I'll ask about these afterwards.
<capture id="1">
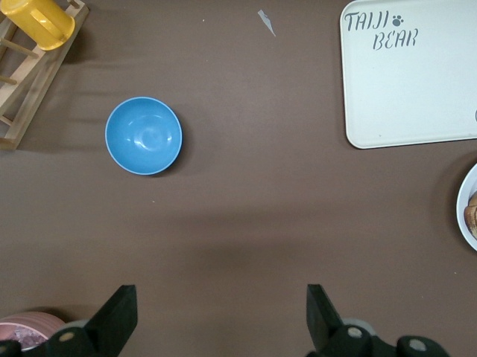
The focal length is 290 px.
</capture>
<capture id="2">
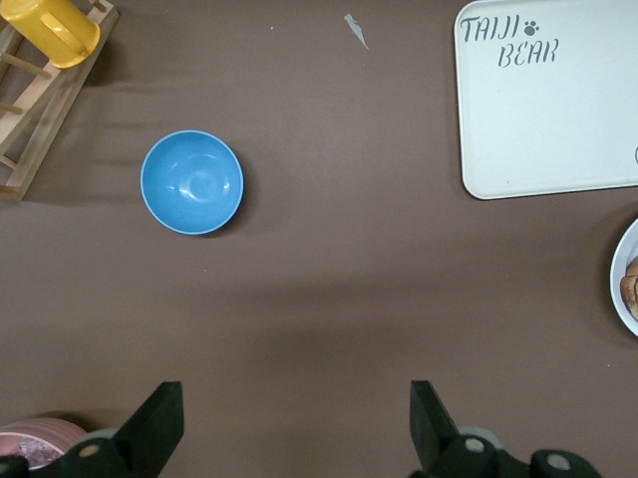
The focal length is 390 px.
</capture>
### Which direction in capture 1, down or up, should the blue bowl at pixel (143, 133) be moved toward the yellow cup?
up

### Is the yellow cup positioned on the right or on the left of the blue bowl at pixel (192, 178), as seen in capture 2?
left

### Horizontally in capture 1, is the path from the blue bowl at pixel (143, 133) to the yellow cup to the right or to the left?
left

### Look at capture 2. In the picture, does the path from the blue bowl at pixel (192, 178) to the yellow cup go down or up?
up

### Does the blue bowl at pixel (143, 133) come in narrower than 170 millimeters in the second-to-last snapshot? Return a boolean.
true

